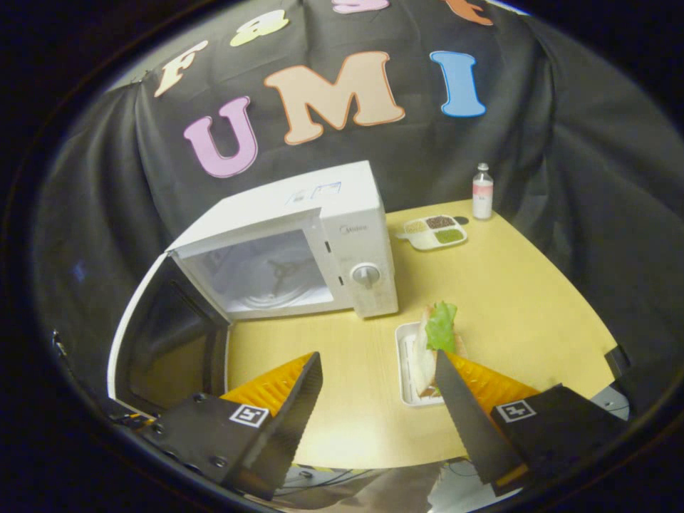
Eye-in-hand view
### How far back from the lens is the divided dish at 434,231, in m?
Roughly 0.584 m

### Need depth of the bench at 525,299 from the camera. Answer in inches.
Roughly 12.8 in

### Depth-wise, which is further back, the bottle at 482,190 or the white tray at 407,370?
The bottle

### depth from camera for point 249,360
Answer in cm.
Roughly 41.0 cm

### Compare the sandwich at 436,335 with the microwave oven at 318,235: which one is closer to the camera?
The sandwich

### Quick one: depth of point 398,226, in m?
Roughly 0.674 m

